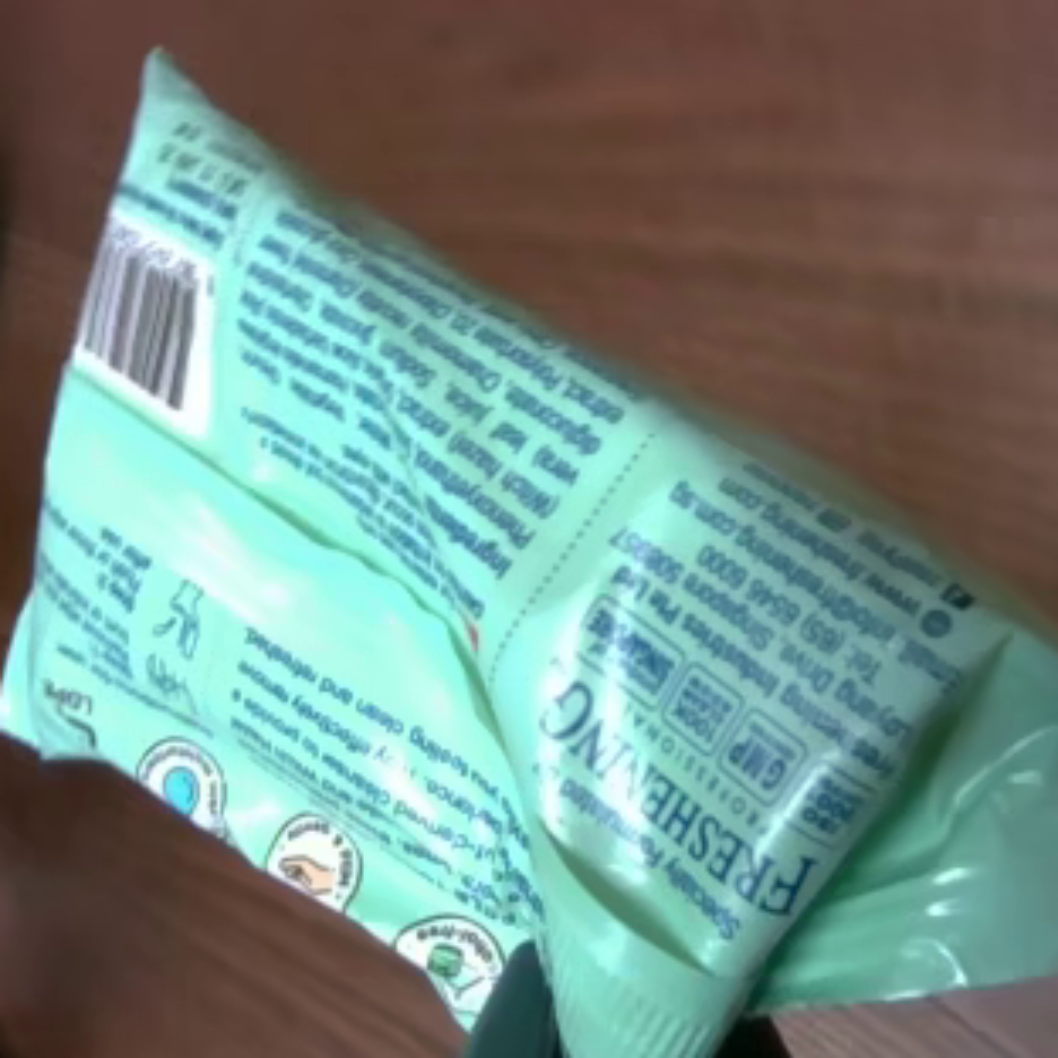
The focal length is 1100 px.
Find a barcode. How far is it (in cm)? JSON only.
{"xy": [133, 327], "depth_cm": 11.3}
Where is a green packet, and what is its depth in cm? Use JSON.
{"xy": [510, 645], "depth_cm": 8.8}
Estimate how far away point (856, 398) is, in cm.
26.5
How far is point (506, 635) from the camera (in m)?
0.09
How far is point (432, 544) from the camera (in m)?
0.10
